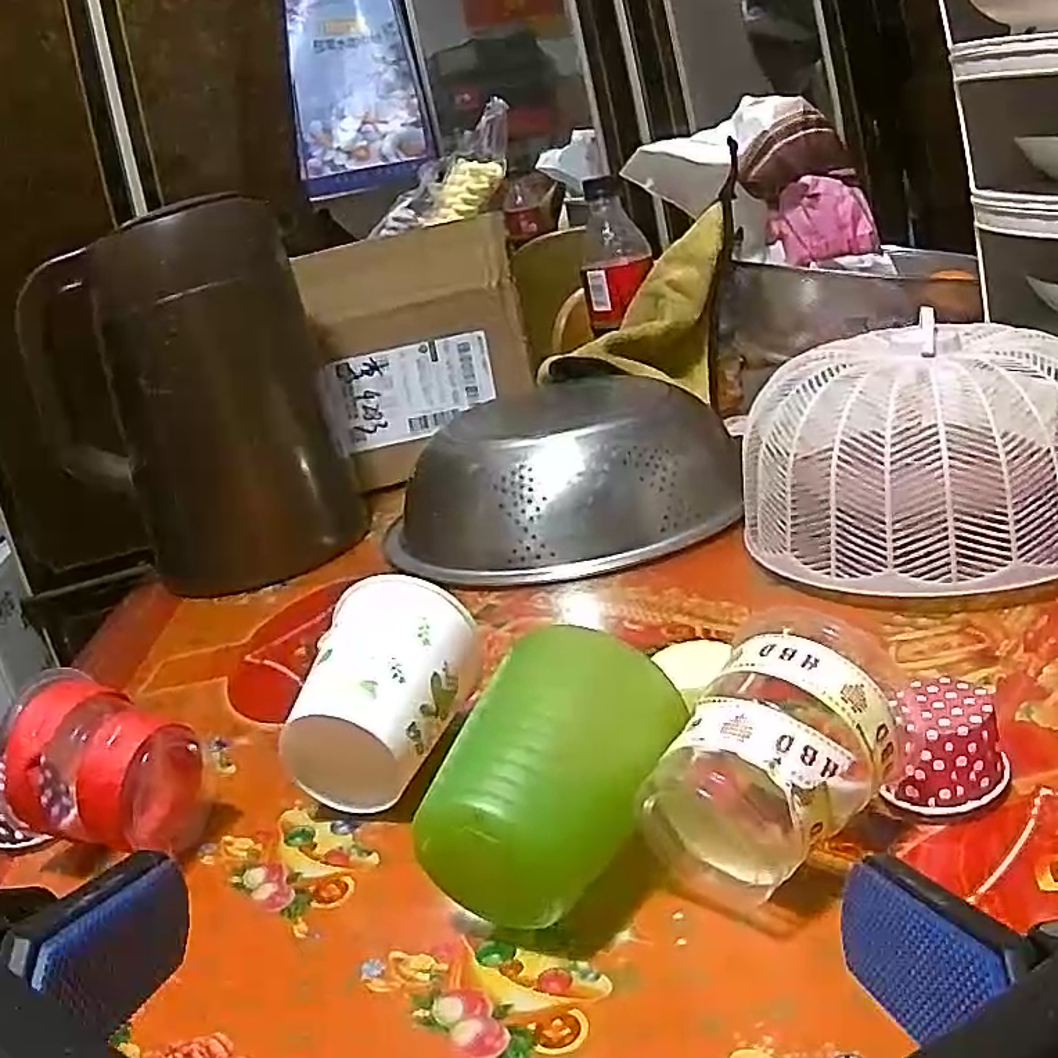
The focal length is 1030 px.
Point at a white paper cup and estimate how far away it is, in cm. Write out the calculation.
Location: (388, 683)
Endpoints: (334, 808), (430, 584)
Apparent span = √((430 - 334)² + (808 - 584)²) = 244 px
Physical span ≈ 9.9 cm
Distance = focal length × physical span / apparent span = 1030 × 9.9 / 244 = 41.8 cm
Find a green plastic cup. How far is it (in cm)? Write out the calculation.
Location: (533, 795)
Endpoints: (471, 909), (626, 644)
Apparent span = √((626 - 471)² + (909 - 644)²) = 307 px
Physical span ≈ 9.8 cm
Distance = focal length × physical span / apparent span = 1030 × 9.8 / 307 = 32.9 cm
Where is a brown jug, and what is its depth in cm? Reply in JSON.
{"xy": [234, 470], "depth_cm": 64.7}
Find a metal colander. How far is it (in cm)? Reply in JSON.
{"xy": [580, 477], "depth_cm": 59.2}
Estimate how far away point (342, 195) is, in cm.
110.1
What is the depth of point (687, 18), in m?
1.102
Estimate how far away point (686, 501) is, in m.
0.589
